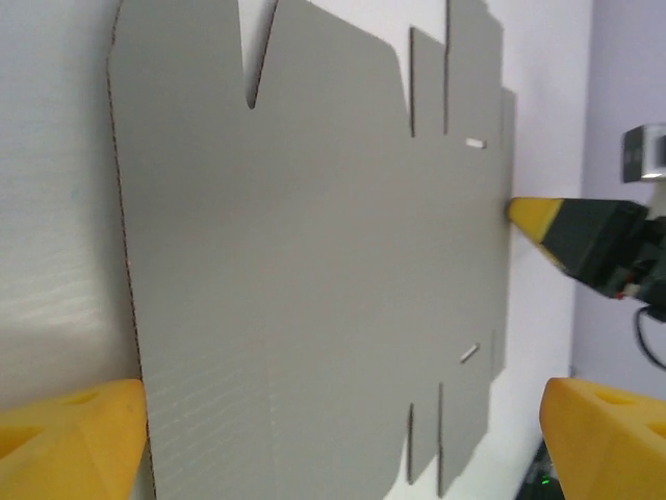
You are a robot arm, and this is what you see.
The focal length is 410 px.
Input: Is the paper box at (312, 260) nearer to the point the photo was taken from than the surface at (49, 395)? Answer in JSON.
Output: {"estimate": false}
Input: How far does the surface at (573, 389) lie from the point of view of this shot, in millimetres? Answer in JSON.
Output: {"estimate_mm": 85}
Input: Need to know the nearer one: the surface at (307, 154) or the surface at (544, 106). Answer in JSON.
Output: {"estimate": "surface at (307, 154)"}
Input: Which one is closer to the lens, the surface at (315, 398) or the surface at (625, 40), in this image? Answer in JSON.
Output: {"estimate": "surface at (315, 398)"}
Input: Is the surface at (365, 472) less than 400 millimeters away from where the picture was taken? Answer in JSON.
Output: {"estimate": true}
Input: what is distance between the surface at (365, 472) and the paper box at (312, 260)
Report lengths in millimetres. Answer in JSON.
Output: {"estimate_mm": 110}
